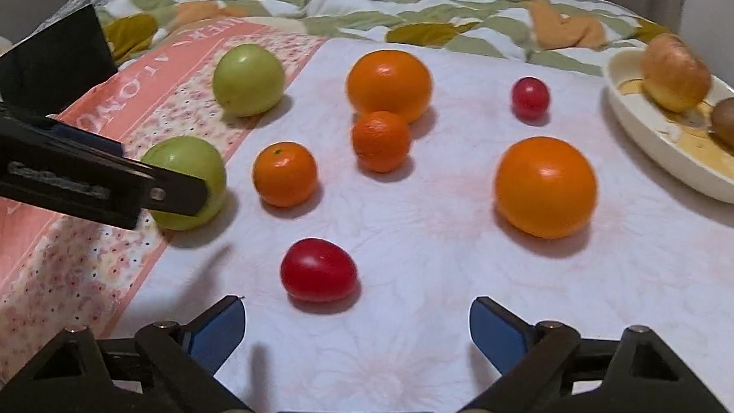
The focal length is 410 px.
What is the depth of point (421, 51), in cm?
36.0
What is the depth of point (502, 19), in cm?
74.0
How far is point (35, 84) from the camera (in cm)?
69.0
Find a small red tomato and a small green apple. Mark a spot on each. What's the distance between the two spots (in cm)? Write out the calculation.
Small red tomato: at (316, 272), depth ≈ 17.7 cm
Small green apple: at (250, 76), depth ≈ 27.1 cm
Difference across the image ≈ 13.2 cm
Depth difference = 27.1 - 17.7 = 9.4 cm
Total distance = √(difference across the image² + depth difference²) = √(13.2² + 9.4²) = 16.2 cm
